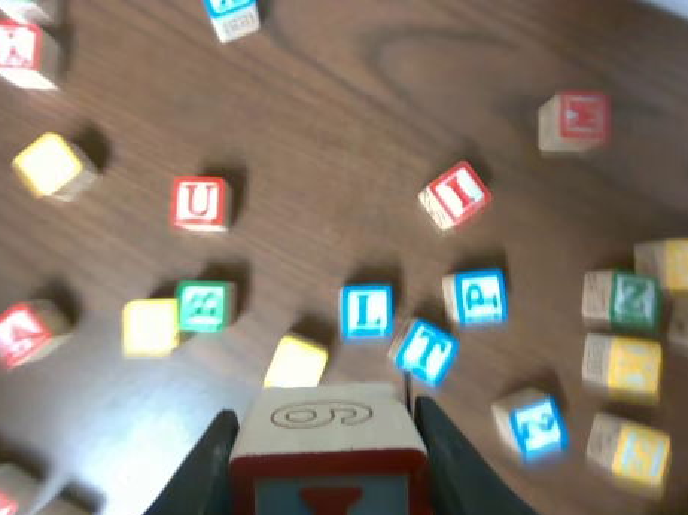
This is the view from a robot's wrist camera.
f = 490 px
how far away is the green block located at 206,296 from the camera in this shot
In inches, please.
11.6 in

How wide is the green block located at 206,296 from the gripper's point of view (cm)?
3.2 cm

